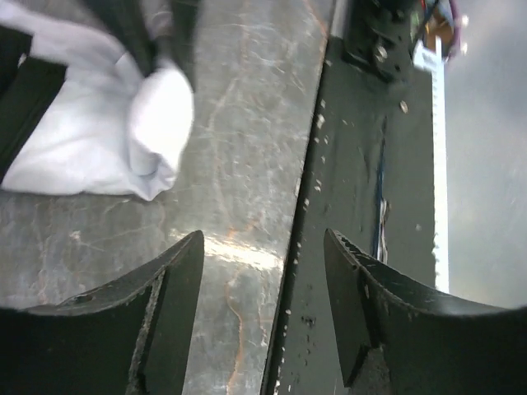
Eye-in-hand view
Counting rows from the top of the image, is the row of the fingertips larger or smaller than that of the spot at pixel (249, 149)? The row number is larger for the fingertips.
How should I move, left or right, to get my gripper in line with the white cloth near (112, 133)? Hmm, left.
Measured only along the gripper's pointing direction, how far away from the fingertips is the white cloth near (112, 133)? Something like 6.5 cm.
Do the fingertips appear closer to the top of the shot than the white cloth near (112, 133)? No.
